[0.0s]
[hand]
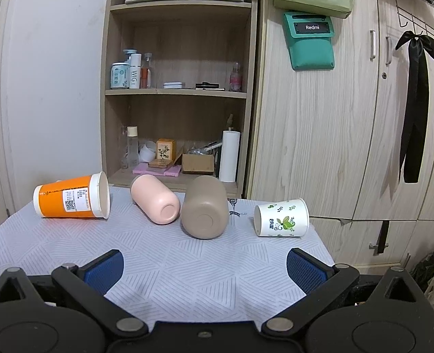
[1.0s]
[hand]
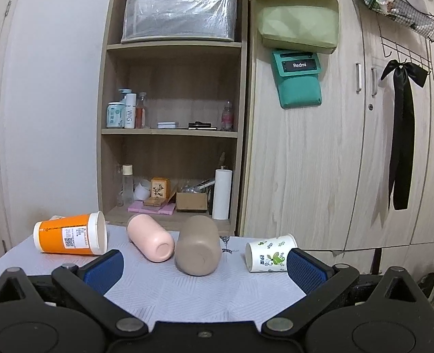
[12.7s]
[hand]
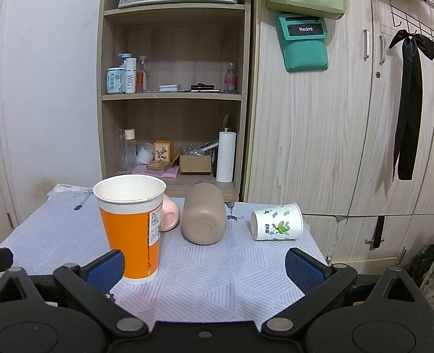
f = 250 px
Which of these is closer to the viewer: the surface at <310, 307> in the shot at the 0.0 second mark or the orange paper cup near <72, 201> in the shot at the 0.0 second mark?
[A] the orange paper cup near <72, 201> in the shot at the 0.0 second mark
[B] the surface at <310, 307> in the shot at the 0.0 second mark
[B] the surface at <310, 307> in the shot at the 0.0 second mark
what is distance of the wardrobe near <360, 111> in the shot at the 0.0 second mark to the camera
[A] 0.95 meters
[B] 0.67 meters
[B] 0.67 meters
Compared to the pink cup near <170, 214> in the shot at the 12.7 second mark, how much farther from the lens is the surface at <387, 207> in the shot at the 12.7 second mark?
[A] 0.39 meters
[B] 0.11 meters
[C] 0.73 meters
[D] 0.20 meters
[A] 0.39 meters
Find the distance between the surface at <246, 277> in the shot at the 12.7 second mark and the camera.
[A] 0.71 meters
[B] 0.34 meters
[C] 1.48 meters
[B] 0.34 meters
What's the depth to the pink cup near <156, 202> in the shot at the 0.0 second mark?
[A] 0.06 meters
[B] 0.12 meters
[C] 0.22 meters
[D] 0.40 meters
[D] 0.40 meters
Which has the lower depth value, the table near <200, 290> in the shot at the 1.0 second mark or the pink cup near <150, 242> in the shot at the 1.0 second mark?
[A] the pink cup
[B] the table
[B] the table
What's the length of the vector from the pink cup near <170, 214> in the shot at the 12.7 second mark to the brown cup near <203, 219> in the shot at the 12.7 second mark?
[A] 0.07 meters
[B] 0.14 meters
[A] 0.07 meters
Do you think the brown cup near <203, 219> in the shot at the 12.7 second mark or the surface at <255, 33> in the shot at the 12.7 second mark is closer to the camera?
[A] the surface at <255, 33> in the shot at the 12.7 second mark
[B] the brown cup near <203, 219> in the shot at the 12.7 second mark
[B] the brown cup near <203, 219> in the shot at the 12.7 second mark
